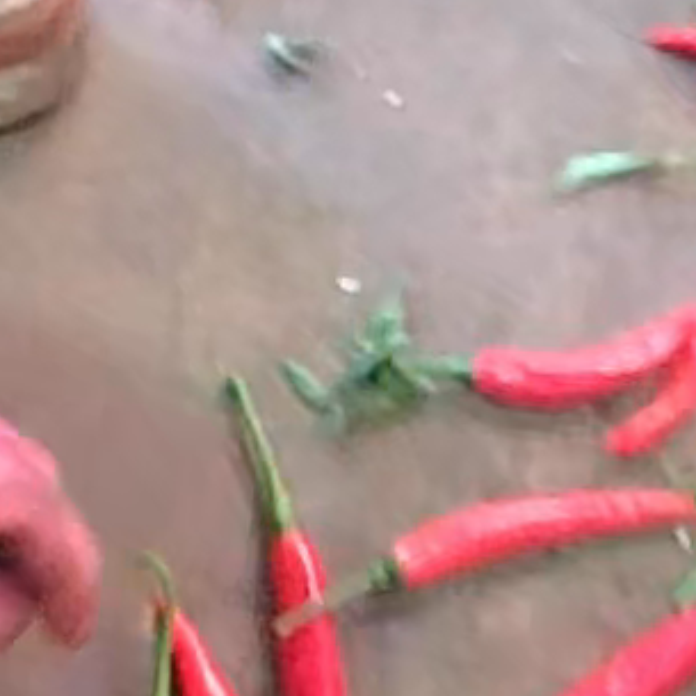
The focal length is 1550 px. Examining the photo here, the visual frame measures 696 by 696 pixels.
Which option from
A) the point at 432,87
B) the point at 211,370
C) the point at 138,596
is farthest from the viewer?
the point at 432,87

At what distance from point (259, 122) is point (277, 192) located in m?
0.03

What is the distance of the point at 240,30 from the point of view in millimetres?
601

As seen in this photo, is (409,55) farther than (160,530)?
Yes

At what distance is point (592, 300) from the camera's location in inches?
21.99

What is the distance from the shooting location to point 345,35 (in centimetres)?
60.7

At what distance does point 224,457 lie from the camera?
518 millimetres

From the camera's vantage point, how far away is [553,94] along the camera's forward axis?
60.6cm

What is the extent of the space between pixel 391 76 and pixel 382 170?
4.2cm

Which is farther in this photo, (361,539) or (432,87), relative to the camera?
(432,87)

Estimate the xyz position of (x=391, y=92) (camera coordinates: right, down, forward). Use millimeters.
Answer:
(16, -96, 600)

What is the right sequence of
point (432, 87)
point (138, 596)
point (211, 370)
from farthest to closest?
point (432, 87)
point (211, 370)
point (138, 596)

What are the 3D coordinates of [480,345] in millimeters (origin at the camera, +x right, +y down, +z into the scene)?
(45, -1, 541)

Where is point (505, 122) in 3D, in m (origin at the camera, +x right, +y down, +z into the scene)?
(0.059, -0.085, 0.599)

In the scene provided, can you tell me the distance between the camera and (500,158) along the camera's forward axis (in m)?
0.59

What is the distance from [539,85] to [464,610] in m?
0.21

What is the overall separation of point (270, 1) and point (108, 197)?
10.9 centimetres

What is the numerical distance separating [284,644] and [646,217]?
0.710 ft

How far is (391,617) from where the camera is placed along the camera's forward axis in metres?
0.50

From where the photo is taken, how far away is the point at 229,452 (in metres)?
0.52

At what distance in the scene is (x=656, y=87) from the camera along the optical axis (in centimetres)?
61.1

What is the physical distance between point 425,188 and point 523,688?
0.19 m

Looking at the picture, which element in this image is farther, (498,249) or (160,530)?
(498,249)
